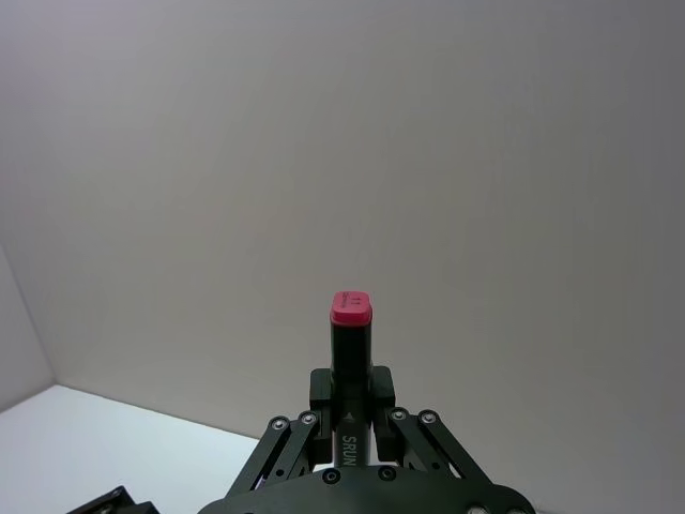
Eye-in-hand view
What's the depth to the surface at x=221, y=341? About 52.0 centimetres.
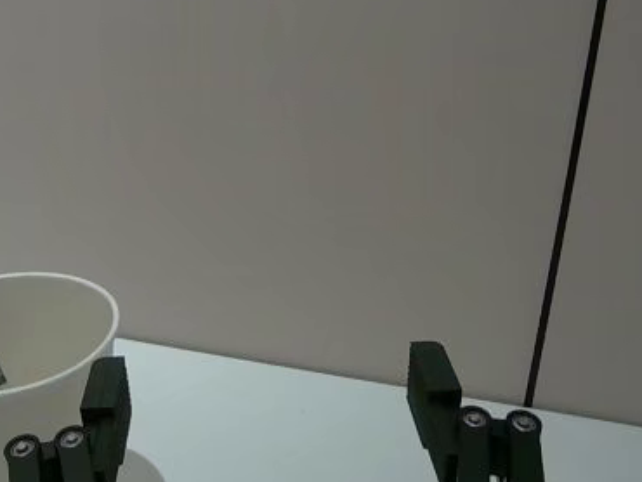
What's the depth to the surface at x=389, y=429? About 41.5 centimetres.
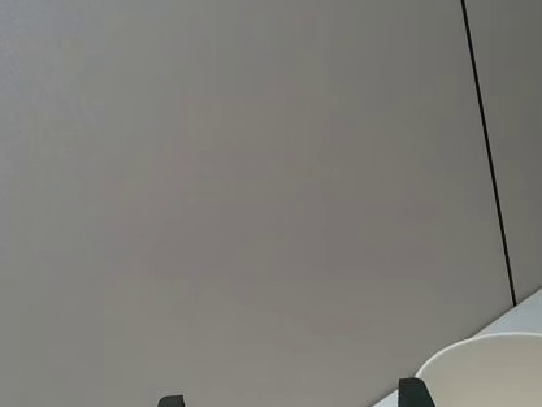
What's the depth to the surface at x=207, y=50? About 33.1 centimetres.
